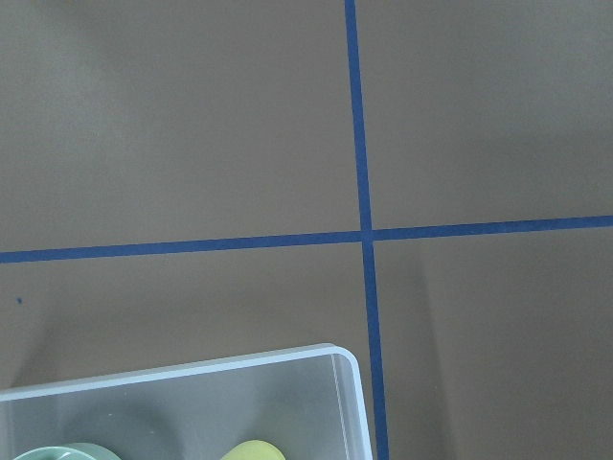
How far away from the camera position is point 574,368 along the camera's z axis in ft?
1.22

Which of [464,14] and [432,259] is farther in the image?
[464,14]

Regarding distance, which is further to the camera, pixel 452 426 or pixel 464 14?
pixel 464 14

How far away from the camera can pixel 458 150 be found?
1.312ft

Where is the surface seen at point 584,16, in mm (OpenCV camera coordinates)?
(257, -200, 410)

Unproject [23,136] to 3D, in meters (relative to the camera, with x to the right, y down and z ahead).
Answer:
(-0.268, -0.091, 0.419)

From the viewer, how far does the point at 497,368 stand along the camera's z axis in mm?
376

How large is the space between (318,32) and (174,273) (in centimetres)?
26.0

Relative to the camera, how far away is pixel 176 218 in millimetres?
403

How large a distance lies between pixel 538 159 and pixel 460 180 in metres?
0.07

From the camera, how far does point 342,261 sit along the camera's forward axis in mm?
392

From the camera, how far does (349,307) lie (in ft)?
1.27

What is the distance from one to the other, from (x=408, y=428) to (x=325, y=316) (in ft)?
0.38

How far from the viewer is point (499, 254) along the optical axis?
1.270ft

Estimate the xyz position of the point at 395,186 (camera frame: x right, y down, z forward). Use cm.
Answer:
(7.9, -4.1, 39.9)

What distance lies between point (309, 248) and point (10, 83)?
0.33 m

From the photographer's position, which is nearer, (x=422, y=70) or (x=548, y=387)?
(x=548, y=387)

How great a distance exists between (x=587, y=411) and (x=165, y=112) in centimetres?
45.2

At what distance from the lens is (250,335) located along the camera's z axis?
388 millimetres

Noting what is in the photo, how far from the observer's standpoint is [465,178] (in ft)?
1.30

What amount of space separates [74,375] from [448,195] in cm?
36.6
